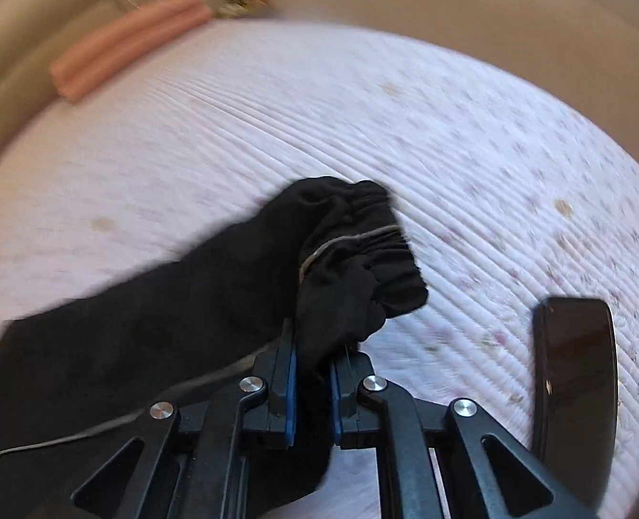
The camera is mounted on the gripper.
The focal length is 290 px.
Of pixel (380, 408) and pixel (549, 252), the one nearer the lens is pixel (380, 408).
Of pixel (517, 120) and pixel (430, 329), the one nearer the lens is pixel (430, 329).
Of pixel (401, 257) and pixel (445, 69), the one nearer the lens is pixel (401, 257).
Pixel (336, 65) sits 44.7 cm from the camera.
